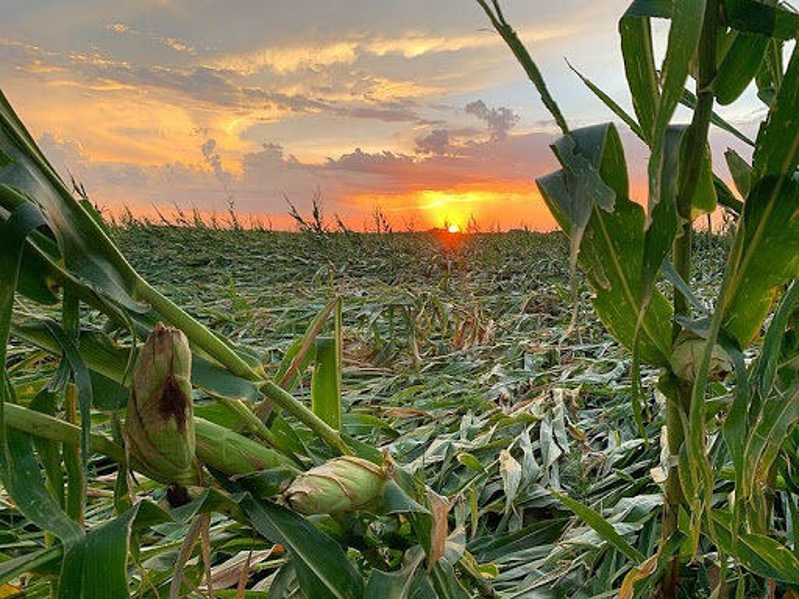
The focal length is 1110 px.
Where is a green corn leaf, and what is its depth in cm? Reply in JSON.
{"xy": [612, 244], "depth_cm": 149.1}
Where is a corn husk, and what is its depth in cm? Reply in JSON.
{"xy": [163, 409], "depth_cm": 129.6}
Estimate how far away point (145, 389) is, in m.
1.294
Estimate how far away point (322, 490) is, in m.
1.404
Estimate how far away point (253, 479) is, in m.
1.452
